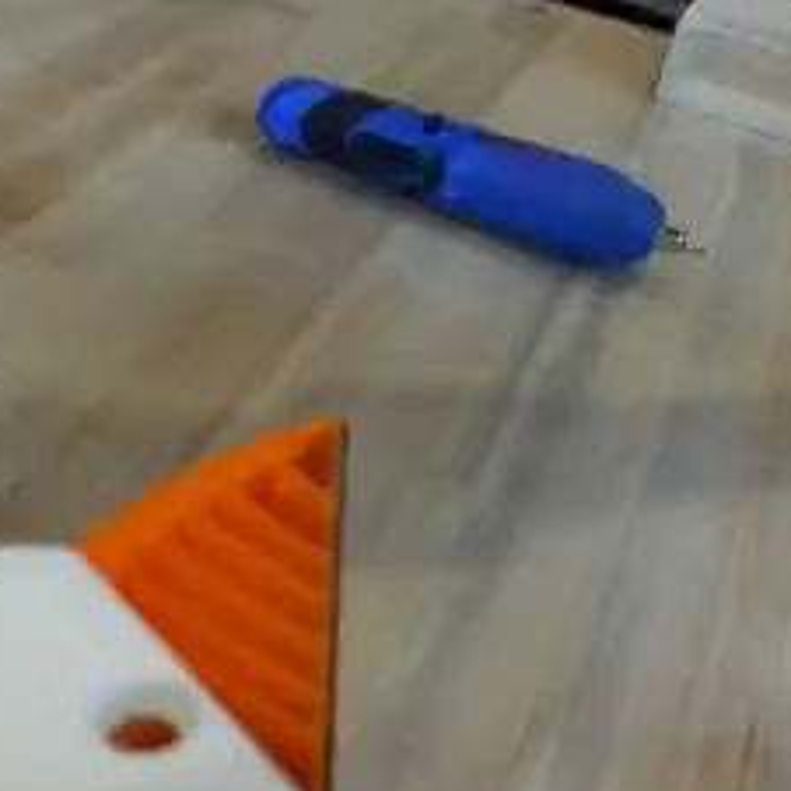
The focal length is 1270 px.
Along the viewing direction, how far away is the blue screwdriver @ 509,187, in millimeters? Around 590 mm.
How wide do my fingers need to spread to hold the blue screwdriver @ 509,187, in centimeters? Around 4 cm, I'd say.
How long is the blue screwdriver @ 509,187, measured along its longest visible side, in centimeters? It's about 22 cm long.
